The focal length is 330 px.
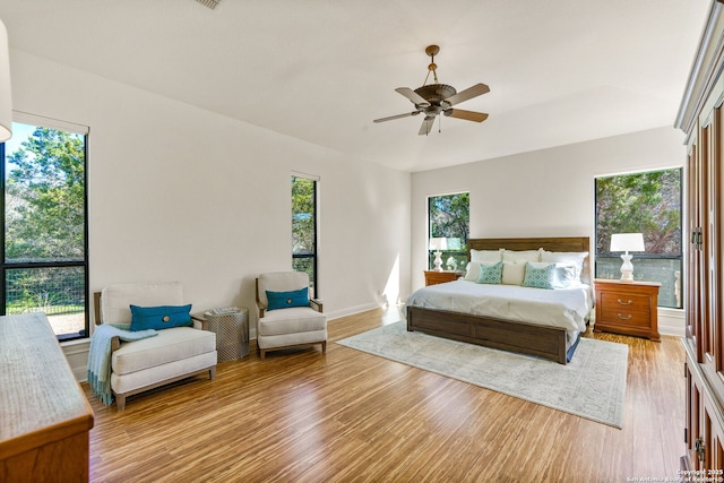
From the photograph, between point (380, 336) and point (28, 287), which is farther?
point (380, 336)

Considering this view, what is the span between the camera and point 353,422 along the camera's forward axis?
2447 mm

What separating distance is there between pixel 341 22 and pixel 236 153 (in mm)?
2335

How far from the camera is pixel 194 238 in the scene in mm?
3891

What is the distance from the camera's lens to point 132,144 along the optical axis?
344 centimetres

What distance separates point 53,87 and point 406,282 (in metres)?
6.05

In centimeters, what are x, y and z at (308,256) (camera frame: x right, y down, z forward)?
(-84, 23, 525)

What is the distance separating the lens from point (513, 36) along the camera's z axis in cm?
270

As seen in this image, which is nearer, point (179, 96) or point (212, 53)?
point (212, 53)

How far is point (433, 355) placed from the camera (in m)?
3.76

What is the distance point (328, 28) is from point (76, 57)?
2.26 meters

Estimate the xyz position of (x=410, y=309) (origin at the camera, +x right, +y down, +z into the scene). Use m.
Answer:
(0.67, 0.95, 4.67)

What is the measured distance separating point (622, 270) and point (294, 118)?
16.1 feet

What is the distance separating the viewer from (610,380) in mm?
3066

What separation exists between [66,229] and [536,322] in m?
4.80

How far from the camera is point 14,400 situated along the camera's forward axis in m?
0.75

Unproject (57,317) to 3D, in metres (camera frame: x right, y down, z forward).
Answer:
(-2.84, 0.70, 3.11)

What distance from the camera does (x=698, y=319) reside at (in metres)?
1.64

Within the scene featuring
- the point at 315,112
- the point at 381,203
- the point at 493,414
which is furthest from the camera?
the point at 381,203

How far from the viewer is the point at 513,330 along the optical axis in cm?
379

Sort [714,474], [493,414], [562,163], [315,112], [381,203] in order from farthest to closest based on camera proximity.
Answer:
[381,203] > [562,163] > [315,112] > [493,414] > [714,474]

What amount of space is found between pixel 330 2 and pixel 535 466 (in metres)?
3.26

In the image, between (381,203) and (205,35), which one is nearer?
(205,35)
